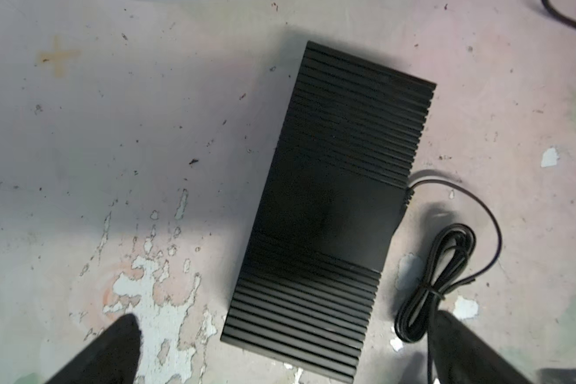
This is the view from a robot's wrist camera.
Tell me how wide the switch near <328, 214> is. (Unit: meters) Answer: 0.066 meters
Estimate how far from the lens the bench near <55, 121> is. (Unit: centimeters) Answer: 16.9 centimeters
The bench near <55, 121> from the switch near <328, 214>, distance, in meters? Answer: 0.161 meters
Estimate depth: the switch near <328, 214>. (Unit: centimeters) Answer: 14.1 centimeters
